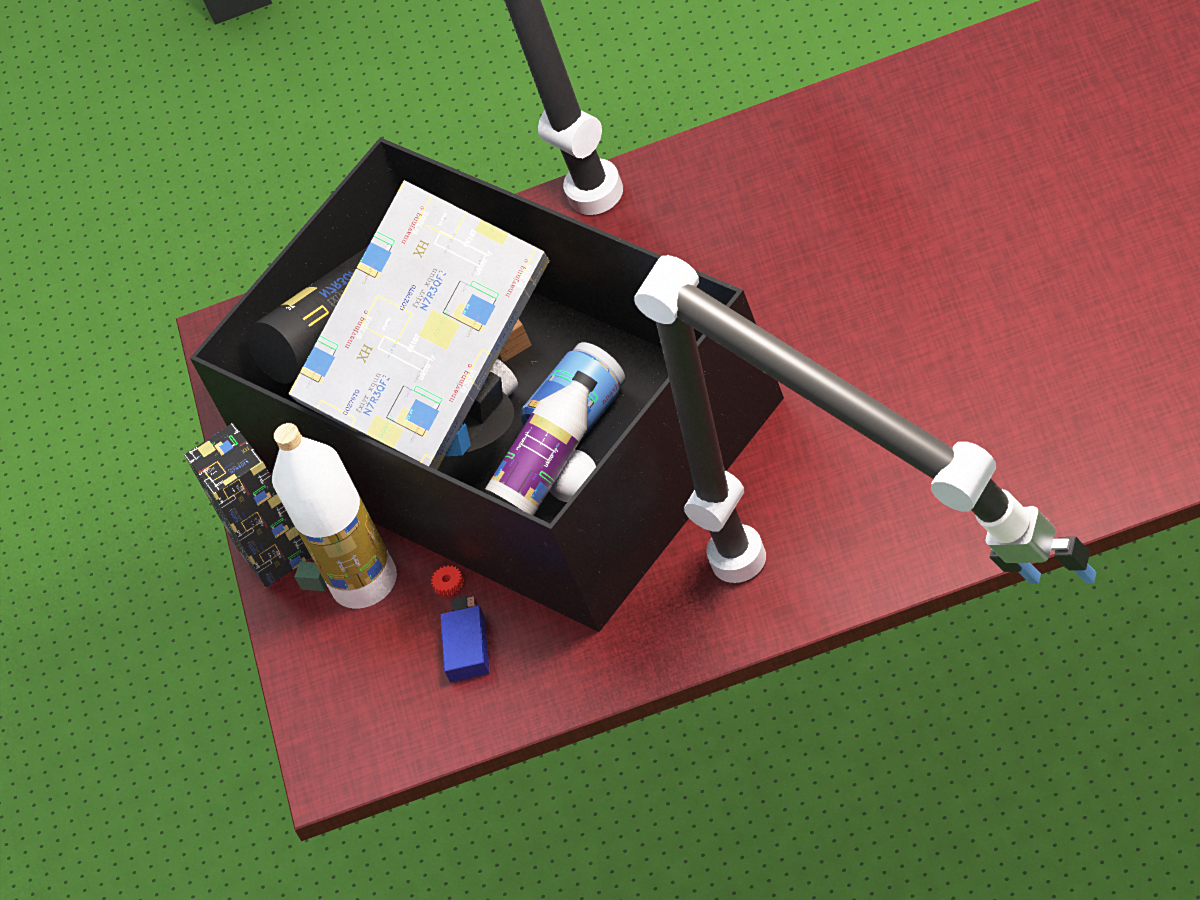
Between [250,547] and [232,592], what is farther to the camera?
[232,592]

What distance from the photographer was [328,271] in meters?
5.605

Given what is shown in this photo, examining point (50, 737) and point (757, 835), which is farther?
point (50, 737)

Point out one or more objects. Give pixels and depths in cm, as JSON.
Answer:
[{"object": "block", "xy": [309, 577], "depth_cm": 543.6}, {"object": "gear", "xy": [450, 577], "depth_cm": 540.3}]

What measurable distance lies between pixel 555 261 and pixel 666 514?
1.357 ft

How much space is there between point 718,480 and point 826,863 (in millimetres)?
1096

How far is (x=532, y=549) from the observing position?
17.134 ft

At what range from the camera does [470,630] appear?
209.44 inches

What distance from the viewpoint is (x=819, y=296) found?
5.530 m

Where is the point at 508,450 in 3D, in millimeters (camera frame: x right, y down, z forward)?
(-117, 1, 5509)

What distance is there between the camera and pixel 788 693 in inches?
246.89

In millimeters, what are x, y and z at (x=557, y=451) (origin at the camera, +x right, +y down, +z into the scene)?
(-53, 2, 5329)

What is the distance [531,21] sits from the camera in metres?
5.453

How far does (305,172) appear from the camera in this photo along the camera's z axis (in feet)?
23.512

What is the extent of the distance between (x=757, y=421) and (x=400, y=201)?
0.528 m

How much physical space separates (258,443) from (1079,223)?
3.569ft

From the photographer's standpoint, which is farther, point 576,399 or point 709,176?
point 709,176

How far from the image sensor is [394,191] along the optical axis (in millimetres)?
5655
